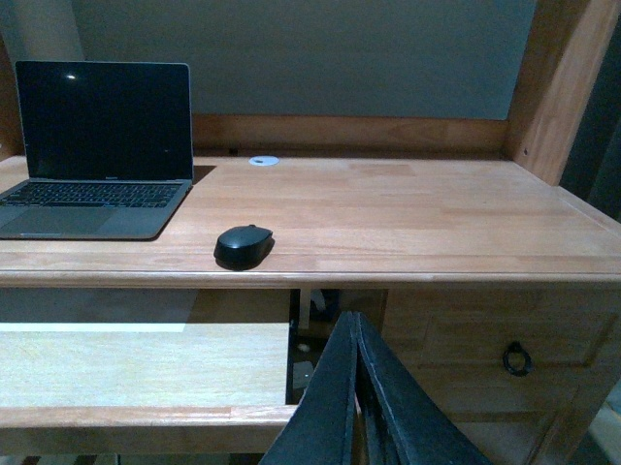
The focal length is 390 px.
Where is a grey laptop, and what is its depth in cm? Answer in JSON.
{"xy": [111, 189], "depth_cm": 65.7}
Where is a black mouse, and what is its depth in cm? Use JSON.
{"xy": [243, 246], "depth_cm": 45.3}
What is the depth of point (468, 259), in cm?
49.1
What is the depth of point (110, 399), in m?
0.39
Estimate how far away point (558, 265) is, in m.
0.48
